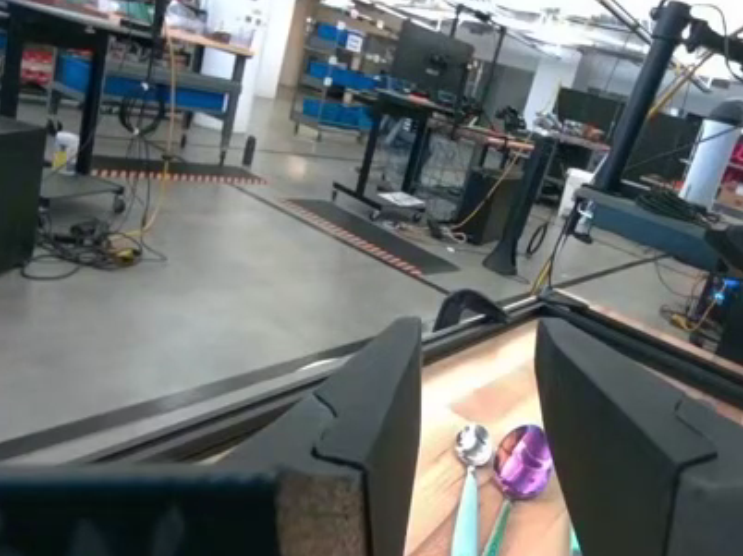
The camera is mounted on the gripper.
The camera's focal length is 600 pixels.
<question>Range to the light-blue handle at (464, 519)? Round it. Tell me briefly.</question>
<answer>Approximately 38 cm.</answer>
<question>In this image, how far are the gripper's fingertips from the iridescent spoon at (522, 464)? Round it. Tell me briefly.</question>
<answer>About 36 cm.</answer>
<question>Which way in the onboard image, up or down, gets the tool pointing at the light-blue handle at (464, 519)? Tell me briefly.</question>
<answer>The gripper should go down.</answer>
